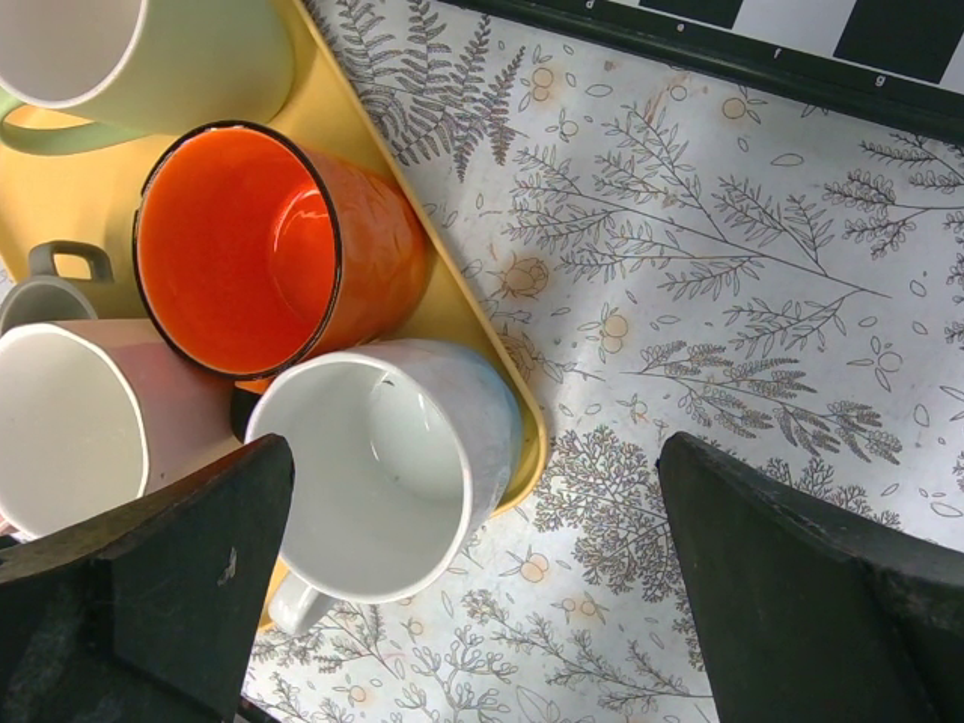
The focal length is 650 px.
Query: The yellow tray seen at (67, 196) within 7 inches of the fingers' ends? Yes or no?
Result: no
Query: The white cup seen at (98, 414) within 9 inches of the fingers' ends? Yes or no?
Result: yes
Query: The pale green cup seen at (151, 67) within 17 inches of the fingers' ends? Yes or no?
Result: yes
